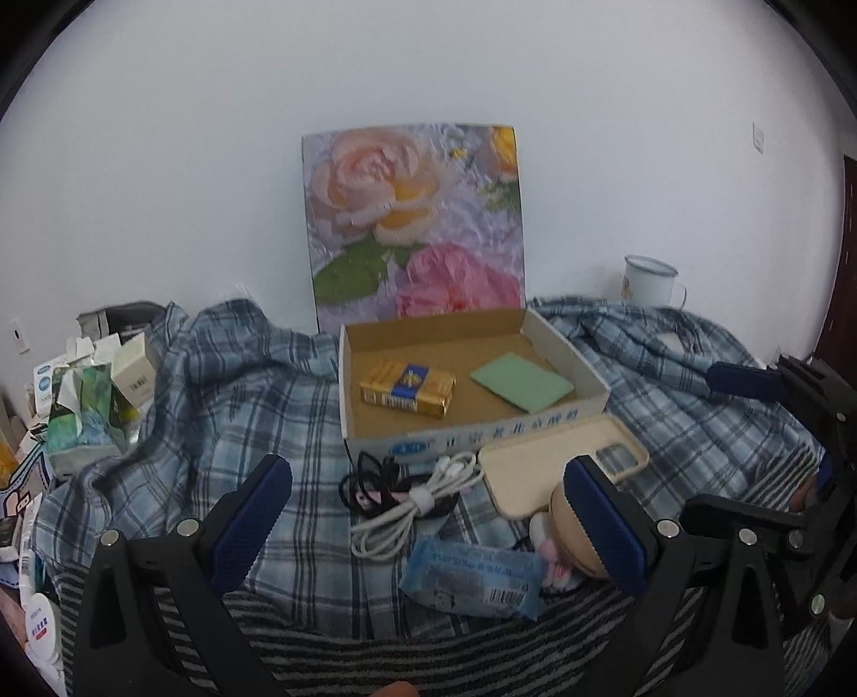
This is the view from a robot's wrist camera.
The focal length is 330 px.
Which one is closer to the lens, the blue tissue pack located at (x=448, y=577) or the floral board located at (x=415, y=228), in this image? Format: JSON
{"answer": "blue tissue pack"}
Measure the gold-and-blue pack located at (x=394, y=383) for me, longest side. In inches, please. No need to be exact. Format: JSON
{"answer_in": 3}
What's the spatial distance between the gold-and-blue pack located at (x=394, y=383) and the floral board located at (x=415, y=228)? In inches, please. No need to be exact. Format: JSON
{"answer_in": 8}
